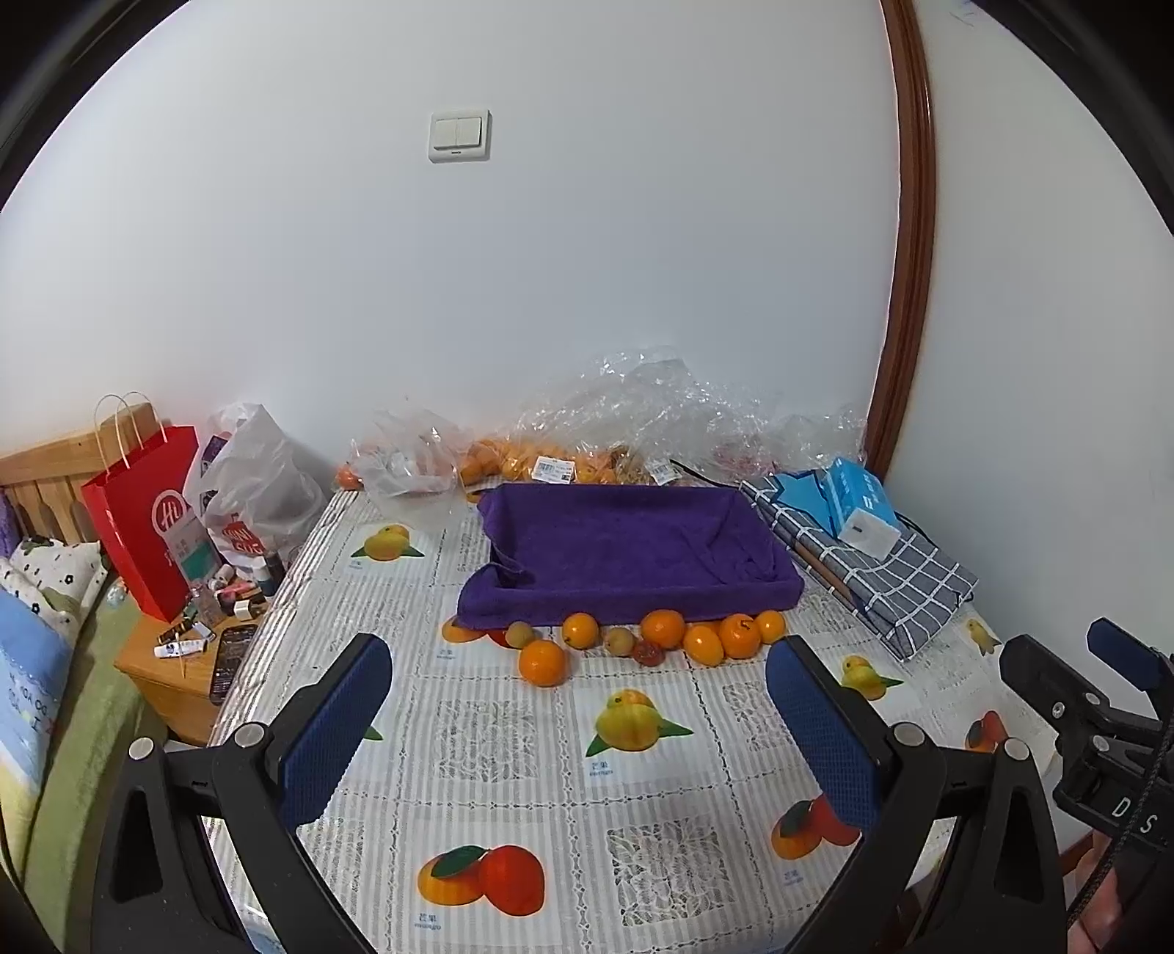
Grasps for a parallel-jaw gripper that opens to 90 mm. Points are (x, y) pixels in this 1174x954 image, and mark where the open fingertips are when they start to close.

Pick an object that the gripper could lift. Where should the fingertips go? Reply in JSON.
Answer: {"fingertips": [[506, 669], [575, 670]]}

